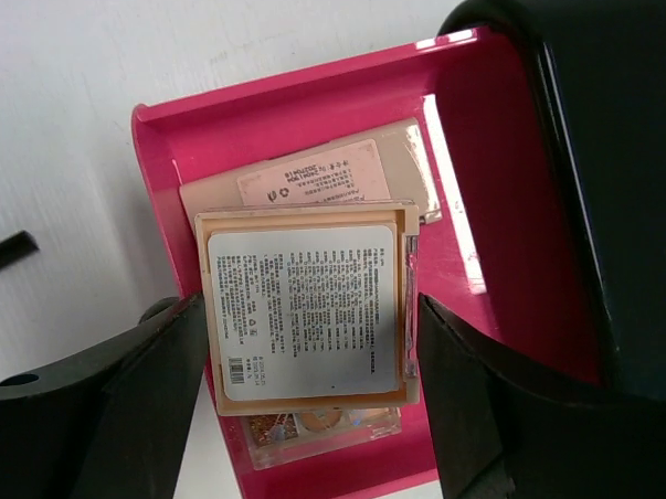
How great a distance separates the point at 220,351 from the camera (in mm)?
142

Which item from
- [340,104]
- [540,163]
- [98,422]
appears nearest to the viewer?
[98,422]

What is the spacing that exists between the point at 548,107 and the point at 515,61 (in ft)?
0.069

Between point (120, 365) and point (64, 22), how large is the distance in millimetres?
260

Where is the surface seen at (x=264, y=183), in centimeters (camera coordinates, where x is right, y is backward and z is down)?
(-2.8, -17.8, -2.7)

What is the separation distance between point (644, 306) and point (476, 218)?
0.071m

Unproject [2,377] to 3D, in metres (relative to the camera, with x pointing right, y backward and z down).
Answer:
(-0.191, -0.245, 0.074)

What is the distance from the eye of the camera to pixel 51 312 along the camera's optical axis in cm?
25.3

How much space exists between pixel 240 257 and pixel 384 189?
7.5 cm

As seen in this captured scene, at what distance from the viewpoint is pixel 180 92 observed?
0.909 feet

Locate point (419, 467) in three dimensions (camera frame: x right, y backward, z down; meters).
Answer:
(0.036, -0.180, 0.092)

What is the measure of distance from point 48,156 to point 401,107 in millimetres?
208

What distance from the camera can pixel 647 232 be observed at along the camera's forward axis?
159 millimetres

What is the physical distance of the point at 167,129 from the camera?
16.3 cm

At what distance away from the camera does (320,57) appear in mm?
309

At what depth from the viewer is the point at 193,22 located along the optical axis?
0.917ft

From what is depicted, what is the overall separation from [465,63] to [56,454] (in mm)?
174

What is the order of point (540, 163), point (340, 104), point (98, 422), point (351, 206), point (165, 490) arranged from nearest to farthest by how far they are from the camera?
1. point (98, 422)
2. point (165, 490)
3. point (351, 206)
4. point (540, 163)
5. point (340, 104)

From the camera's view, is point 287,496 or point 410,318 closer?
point 410,318

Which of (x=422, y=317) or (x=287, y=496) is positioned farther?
(x=287, y=496)

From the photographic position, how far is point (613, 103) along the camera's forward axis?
0.153 m

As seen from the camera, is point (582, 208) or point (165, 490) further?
point (582, 208)

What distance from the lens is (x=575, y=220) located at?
15.2cm
